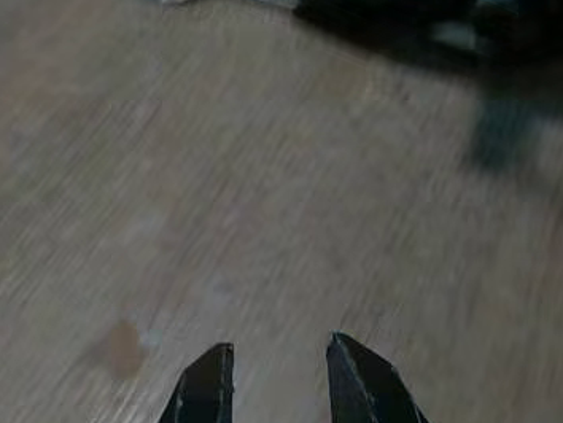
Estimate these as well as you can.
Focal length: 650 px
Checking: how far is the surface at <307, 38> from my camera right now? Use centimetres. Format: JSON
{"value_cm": 25.0}
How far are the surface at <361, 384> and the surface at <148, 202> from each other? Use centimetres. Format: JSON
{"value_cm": 13.1}
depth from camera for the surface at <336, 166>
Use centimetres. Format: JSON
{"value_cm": 22.2}
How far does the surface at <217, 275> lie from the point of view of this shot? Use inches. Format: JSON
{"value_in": 7.7}
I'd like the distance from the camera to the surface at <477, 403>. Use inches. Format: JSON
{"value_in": 7.3}
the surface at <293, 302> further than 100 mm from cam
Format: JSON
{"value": true}
